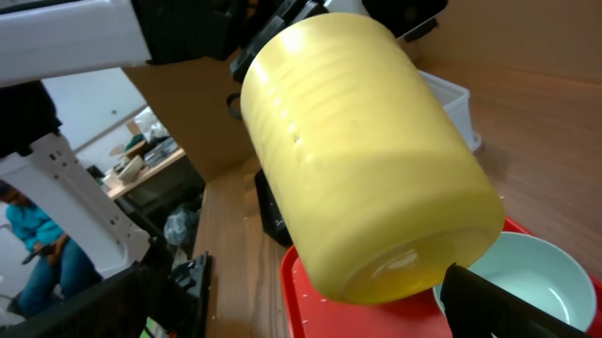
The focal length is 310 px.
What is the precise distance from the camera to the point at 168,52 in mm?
243

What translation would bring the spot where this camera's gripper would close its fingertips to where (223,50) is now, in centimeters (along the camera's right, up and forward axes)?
(-5.8, 12.7, 14.3)

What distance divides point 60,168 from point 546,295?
0.516 metres

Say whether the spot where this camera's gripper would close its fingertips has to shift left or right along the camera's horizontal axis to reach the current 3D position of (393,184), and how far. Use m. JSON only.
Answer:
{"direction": "right", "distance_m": 0.022}

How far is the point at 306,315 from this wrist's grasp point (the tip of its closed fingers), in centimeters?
34.8

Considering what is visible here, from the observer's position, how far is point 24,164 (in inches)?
12.29

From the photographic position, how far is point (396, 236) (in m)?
0.069

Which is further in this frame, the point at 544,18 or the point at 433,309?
the point at 544,18

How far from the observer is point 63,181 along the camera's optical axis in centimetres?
33.6

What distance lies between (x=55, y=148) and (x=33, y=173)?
0.114 feet

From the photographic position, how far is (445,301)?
0.095 meters

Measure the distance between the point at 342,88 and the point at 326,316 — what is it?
1.222 feet

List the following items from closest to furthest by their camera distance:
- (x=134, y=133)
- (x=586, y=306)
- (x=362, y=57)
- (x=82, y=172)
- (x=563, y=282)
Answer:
(x=362, y=57) < (x=586, y=306) < (x=563, y=282) < (x=82, y=172) < (x=134, y=133)

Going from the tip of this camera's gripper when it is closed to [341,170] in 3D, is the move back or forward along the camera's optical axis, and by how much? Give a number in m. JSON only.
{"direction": "back", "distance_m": 0.022}

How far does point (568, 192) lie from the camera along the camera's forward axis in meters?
0.364

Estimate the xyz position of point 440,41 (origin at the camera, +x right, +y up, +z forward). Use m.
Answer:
(0.374, 0.332, 0.795)

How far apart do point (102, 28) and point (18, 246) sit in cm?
257.6

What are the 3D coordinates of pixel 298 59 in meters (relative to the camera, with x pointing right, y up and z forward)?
(0.000, 0.032, 0.089)

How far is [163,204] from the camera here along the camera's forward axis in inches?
82.64

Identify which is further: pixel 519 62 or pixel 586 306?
pixel 519 62

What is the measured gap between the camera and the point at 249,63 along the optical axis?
18.3 cm

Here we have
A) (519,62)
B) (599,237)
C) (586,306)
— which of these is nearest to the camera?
(586,306)

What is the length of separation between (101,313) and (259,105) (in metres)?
0.068

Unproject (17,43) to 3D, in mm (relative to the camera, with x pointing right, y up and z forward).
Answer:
(-233, 103, 251)

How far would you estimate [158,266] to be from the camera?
0.436 meters

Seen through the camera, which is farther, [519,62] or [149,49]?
[519,62]

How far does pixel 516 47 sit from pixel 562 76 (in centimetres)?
9.9
